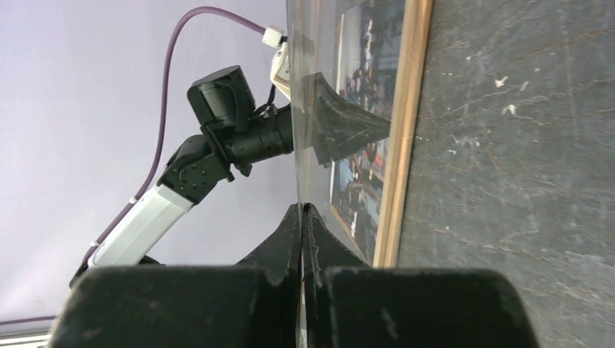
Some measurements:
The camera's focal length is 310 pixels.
**Question:** How far is the point at (406, 216) from me, looking through this camera? Spell it out.
**Answer:** thirty-nine centimetres

**Question:** Which is the more faraway one, the point at (267, 90) or the point at (149, 243)?
**Answer:** the point at (267, 90)

**Question:** Does the point at (607, 119) fall at a range of less than 9 centimetres from the camera? (yes/no)
**Answer:** no

**Question:** I'd like the distance from the camera to the point at (281, 162). Spell it out.
**Answer:** eighty-three centimetres

**Question:** how far away is the point at (488, 46) from the camera in this shot
Spell it out.
**Answer:** twenty-five centimetres

**Question:** Now find how far the point at (204, 140) is from the point at (406, 216). Spell it out.
**Answer:** twenty-seven centimetres

